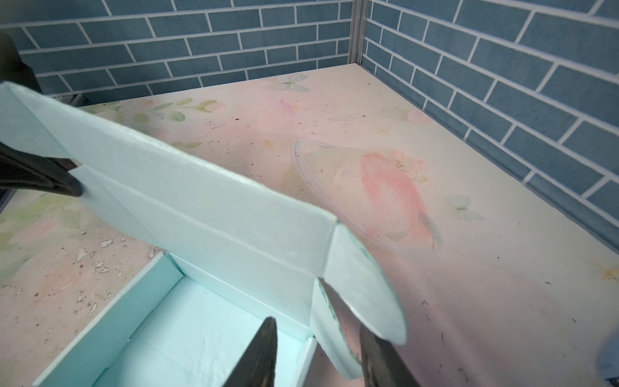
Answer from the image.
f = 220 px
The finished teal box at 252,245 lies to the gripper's left.
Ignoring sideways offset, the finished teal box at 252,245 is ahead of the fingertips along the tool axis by two centimetres.
